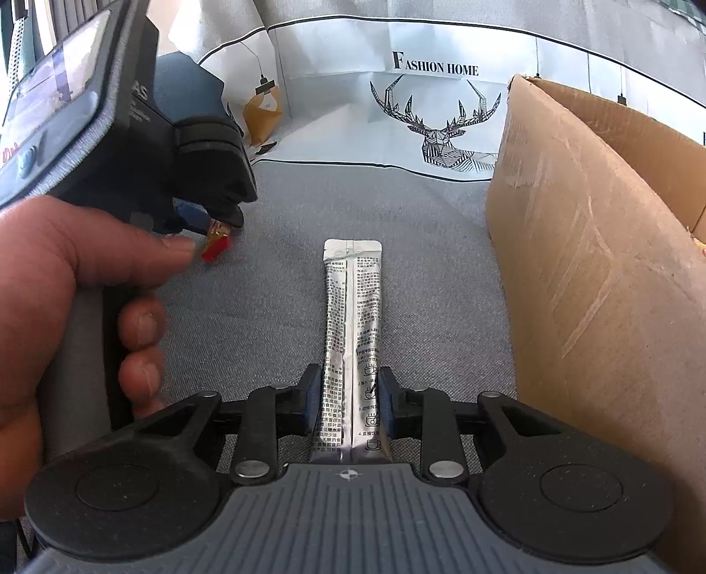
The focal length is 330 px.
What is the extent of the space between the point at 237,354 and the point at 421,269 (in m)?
0.132

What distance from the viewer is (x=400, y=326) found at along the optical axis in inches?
7.54

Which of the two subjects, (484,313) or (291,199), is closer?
(484,313)

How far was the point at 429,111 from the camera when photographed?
40.7cm

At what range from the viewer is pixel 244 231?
260 millimetres

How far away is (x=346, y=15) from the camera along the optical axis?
12.98 inches

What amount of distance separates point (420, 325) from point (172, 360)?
153 millimetres

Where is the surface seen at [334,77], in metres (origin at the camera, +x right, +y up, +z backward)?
(-0.021, 0.302, -0.383)

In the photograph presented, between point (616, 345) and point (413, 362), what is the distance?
110 millimetres

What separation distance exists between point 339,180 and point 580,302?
0.814 feet

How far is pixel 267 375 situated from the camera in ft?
0.563

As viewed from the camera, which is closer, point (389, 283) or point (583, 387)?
point (583, 387)

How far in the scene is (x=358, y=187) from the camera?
0.295 metres

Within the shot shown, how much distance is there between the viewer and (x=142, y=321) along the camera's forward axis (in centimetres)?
10.9

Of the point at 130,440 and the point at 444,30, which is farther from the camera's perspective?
the point at 444,30

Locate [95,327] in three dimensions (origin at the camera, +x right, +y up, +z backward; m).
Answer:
(-0.092, -0.011, -0.093)

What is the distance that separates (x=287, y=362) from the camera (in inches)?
6.95

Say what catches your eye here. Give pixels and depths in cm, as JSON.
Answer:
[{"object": "open cardboard box", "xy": [608, 247], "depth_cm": 8.7}, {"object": "long silver sachet", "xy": [351, 327], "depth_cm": 16.2}]
